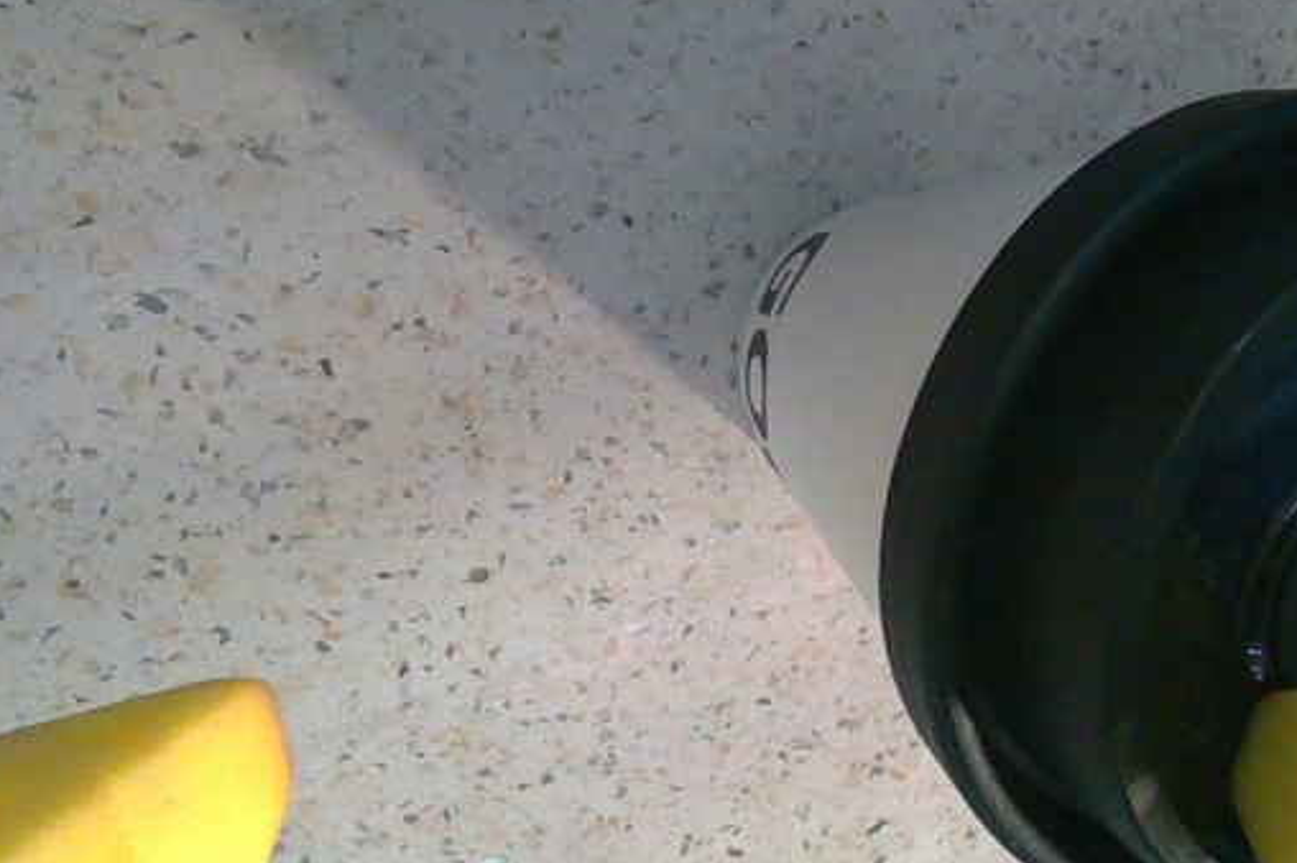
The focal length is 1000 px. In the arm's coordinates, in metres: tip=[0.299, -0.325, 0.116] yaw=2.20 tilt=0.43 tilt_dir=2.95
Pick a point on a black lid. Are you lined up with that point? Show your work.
Black lid: at (1280, 287)
Going straight down, the gripper lands at: (591, 457)
Offset right in the image ≈ 0.039 m
Offset up in the image ≈ 0.042 m
Image right, in the arm's axes = (cos(yaw), sin(yaw)) = (cos(2.20), sin(2.20)) = (-0.589, 0.808)
Image up, in the arm's axes = (-sin(yaw), cos(yaw)) = (-0.808, -0.589)
Move = offset right · image right + offset up · image up = 0.039 · (-0.589, 0.808) + 0.042 · (-0.808, -0.589) = (-0.057, 0.007) m
Goal = tip + move = (0.299, -0.325) + (-0.057, 0.007) = (0.242, -0.318) m
Distance to move = √((-0.057)² + 0.007²) = 0.057 m
Lined up (within 0.02 m)? 0.057 ≥ 0.02, so no
